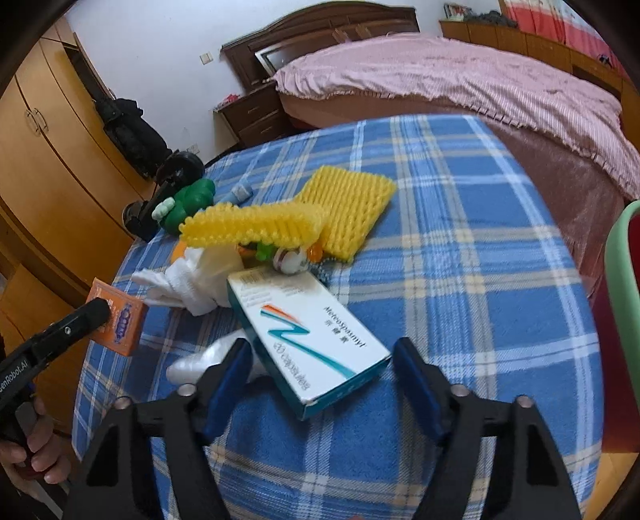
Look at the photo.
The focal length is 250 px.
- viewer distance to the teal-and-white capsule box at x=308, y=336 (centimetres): 10.8
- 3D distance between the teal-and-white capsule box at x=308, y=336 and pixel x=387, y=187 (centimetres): 12.5
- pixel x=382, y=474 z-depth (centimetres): 8.7
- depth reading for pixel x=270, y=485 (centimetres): 9.7
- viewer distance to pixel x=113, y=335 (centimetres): 12.6
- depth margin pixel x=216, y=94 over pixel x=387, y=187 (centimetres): 122.6
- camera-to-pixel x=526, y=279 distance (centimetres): 11.1
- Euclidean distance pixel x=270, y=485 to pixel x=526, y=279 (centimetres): 19.1
